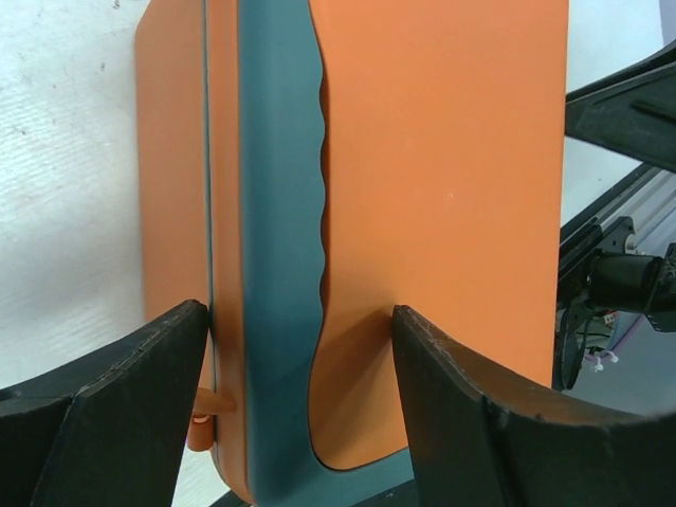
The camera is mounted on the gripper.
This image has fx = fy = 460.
What's the 3D distance pixel (x=291, y=369) to pixel (x=329, y=87)?
8.1 centimeters

Estimate the distance between the camera and the teal handle at (x=279, y=211).
12.3 centimeters

What's the spatial distance between the teal handle at (x=279, y=211) and pixel (x=35, y=181)?
16.6 centimeters

Camera distance of pixel (x=291, y=369)?
13.0 centimeters

